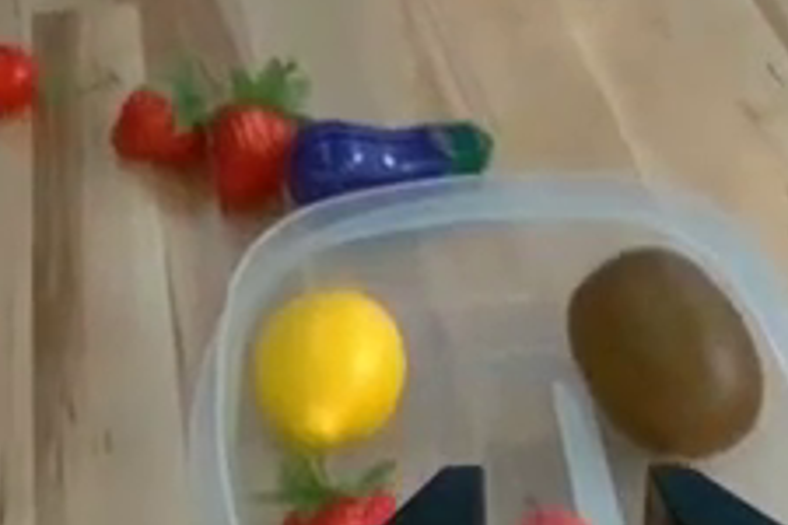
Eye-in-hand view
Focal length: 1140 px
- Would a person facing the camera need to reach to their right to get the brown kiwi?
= no
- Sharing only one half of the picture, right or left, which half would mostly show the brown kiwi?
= right
